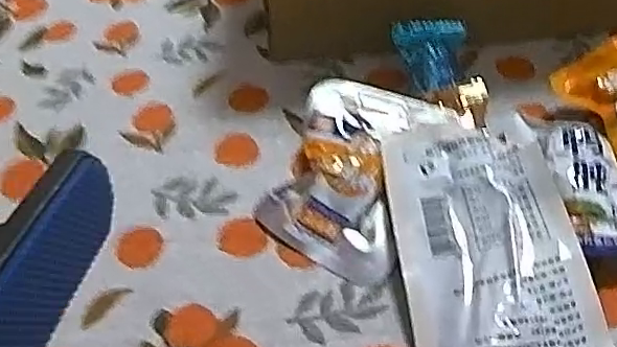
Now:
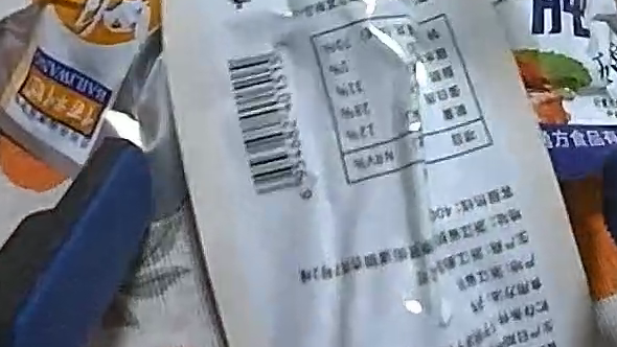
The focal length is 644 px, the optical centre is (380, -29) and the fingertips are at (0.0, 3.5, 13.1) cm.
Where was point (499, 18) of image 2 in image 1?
[555, 183]
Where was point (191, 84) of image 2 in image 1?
[402, 210]
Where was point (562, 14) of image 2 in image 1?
[589, 182]
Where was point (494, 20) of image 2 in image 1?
[552, 184]
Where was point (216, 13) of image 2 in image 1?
[414, 178]
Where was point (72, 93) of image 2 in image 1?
[328, 221]
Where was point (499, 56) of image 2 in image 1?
[555, 200]
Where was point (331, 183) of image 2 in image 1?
[470, 250]
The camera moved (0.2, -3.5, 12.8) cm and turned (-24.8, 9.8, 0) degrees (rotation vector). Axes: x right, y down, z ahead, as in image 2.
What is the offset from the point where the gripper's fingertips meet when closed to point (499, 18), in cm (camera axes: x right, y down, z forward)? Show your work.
Same point in image 1: (555, 183)
Lens distortion: too large to triangulate
Estimated depth ≈ 13.1 cm
Right of the camera = (x - centre x) × depth / focal length = (499 - 380) × 13.1 / 644 = 2.4 cm
Down from the camera = (y - centre y) × depth / focal length = (18 - (-29)) × 13.1 / 644 = 1.0 cm
From the fingertips = (right, down, depth) - fingertips = (2.4, 1.0, 13.1) - (0.0, 3.5, 13.1) = (2.4, -2.5, 0.0) cm
Would the fingertips close on that exact spot? no
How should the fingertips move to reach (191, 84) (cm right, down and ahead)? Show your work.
Same point in image 1: (402, 210)
Lens distortion: too large to triangulate
Estimated depth ≈ 11.2 cm
Right of the camera = (x - centre x) × depth / focal length = (191 - 380) × 11.2 / 644 = -3.3 cm
Down from the camera = (y - centre y) × depth / focal length = (84 - (-29)) × 11.2 / 644 = 2.0 cm
From the fingertips = (right, down, depth) - fingertips = (-3.3, 2.0, 11.2) - (0.0, 3.5, 13.1) = (-3.3, -1.5, -1.9) cm
Would the fingertips close on that exact spot? no
